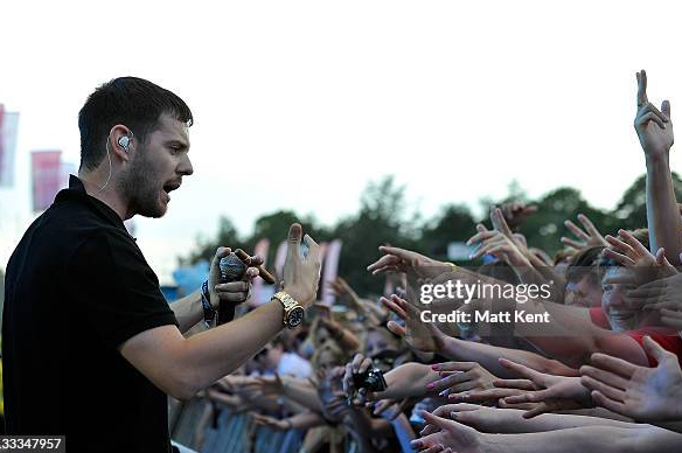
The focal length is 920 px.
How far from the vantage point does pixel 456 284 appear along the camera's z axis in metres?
3.85

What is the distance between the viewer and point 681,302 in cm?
278

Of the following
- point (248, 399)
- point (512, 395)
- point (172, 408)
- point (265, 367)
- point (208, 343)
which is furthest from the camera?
point (265, 367)

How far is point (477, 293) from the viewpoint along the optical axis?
152 inches

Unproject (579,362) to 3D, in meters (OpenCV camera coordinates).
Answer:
(0.94, 0.53, 3.61)

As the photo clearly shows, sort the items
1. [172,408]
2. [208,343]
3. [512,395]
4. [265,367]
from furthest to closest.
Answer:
[265,367], [172,408], [512,395], [208,343]

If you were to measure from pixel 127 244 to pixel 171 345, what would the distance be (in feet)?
1.22

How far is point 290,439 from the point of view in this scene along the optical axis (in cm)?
908

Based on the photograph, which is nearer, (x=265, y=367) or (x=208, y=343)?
(x=208, y=343)

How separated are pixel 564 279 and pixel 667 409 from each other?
88.0 inches

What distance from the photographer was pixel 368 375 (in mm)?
4589

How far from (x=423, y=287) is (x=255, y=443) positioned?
6177 millimetres

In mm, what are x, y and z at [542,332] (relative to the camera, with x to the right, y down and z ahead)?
(806, 423, 3686)

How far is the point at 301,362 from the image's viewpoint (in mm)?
9952

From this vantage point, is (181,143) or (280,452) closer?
(181,143)

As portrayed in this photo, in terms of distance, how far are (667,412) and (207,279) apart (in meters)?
1.73

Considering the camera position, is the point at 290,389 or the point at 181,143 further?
the point at 290,389

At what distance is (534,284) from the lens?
4324mm

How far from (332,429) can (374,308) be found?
1.15 meters

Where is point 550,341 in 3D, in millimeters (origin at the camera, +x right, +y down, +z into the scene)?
(842, 462, 3700)

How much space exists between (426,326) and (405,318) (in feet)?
0.46

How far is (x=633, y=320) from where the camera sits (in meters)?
3.49

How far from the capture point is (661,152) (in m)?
4.02
